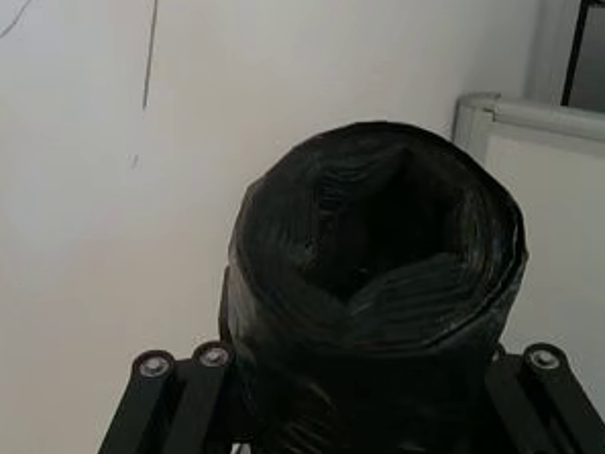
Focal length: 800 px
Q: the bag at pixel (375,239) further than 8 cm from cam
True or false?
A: True.
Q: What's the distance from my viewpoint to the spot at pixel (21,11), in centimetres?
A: 26.4 cm.
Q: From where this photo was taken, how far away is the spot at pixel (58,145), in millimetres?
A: 299 mm.
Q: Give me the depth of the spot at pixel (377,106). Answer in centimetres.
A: 57.2 cm.
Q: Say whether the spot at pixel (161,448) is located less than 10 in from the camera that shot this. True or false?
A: True.
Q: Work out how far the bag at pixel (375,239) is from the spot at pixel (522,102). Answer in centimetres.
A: 63.2 cm.
